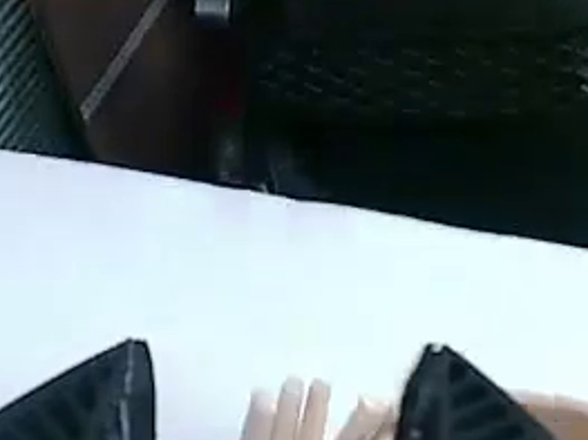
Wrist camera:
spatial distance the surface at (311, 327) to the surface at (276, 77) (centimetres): 33.2
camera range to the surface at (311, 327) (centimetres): 43.0
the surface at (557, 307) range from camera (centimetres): 43.4
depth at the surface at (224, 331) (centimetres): 43.1
